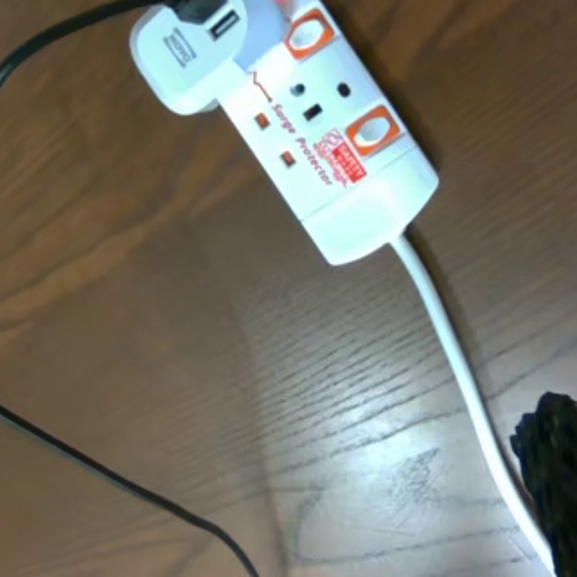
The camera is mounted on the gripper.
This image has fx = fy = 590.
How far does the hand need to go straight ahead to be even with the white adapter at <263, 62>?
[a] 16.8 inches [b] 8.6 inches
[b]
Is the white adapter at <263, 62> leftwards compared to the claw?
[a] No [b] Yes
[a]
